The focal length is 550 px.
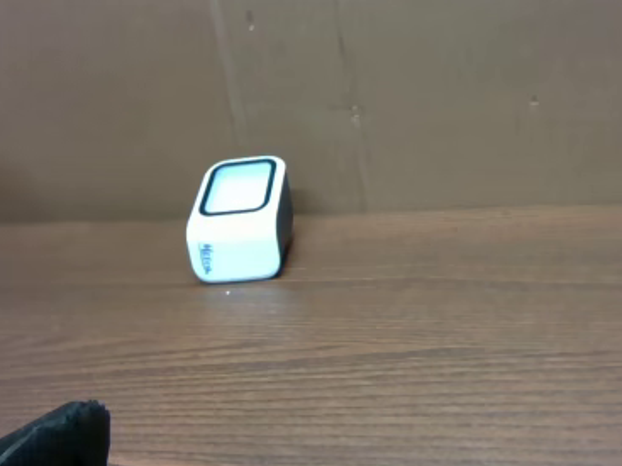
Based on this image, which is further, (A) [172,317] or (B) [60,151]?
(B) [60,151]

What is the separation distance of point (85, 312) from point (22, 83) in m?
0.35

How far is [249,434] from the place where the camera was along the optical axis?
357 mm

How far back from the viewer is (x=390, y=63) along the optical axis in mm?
563

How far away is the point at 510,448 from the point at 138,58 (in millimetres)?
576

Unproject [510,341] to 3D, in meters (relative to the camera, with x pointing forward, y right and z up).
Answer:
(0.386, 0.146, -0.079)

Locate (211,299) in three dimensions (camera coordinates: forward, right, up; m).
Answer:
(0.525, -0.091, -0.061)

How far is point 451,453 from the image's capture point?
30.9cm

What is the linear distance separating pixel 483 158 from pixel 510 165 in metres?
0.03

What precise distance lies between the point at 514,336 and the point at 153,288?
352 millimetres

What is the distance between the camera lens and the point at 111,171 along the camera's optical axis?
74.6cm

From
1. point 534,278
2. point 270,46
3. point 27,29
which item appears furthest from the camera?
point 27,29

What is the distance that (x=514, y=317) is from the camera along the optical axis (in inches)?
16.12

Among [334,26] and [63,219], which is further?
[63,219]

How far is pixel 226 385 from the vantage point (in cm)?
40.6

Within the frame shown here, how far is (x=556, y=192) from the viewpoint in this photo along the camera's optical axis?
22.03 inches

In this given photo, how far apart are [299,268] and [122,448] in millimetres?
234

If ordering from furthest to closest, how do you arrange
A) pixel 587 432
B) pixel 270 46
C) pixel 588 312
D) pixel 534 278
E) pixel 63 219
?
pixel 63 219 > pixel 270 46 > pixel 534 278 > pixel 588 312 > pixel 587 432

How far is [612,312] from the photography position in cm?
39.0

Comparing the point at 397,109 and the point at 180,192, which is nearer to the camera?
the point at 397,109

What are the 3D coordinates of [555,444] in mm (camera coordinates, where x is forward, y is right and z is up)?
(298, 139, -121)

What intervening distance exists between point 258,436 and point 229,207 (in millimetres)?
249

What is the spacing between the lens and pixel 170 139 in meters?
0.69
